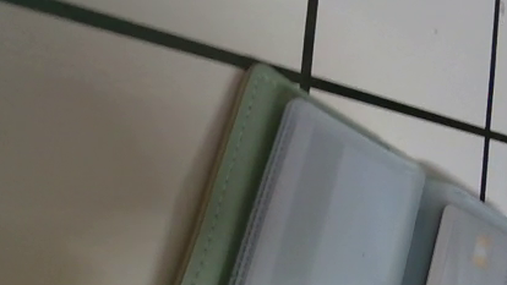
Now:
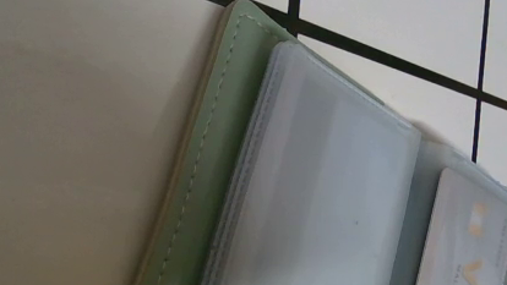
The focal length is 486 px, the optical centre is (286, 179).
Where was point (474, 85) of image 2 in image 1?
[481, 125]
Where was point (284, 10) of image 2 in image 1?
[298, 70]
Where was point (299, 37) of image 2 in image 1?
[311, 91]
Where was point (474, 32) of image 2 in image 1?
[481, 76]
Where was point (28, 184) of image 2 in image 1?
[83, 222]
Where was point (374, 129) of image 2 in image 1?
[379, 171]
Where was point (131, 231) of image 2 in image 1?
[164, 261]
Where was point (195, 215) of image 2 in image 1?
[217, 248]
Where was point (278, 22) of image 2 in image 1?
[292, 81]
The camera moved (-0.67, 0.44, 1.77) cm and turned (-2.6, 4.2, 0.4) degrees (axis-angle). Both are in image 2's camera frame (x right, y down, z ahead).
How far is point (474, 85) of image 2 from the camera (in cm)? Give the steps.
Same point in image 1: (481, 125)
Lens distortion: small
Corrected for the turn = (481, 125) rotated by (2.6, -4.2, -0.4) degrees = (441, 103)
Shift in x = 441 - 474 = -33 px
Pixels from centre = 441 - 286 = 155 px
Depth = (focal length · move right - pixels from centre · move ahead) / shift = (486 · (-0.67) - 155 · 1.77) / (-33) = (-325.62 - 274.35) / (-33) = -599.97 / (-33) = 18.2 cm
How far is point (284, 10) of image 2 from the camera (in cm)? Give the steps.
Same point in image 1: (298, 70)
Lens distortion: small
Corrected for the turn = (298, 70) rotated by (2.6, -4.2, -0.4) degrees = (261, 47)
Shift in y = 47 - 10 = 37 px
Pixels from centre = 47 - 179 = -132 px
Depth = (focal length · move down - pixels from centre · move ahead) / shift = (486 · 0.44 - (-132) · 1.77) / 37 = (213.84 - (-233.64)) / 37 = 447.48 / 37 = 12.1 cm
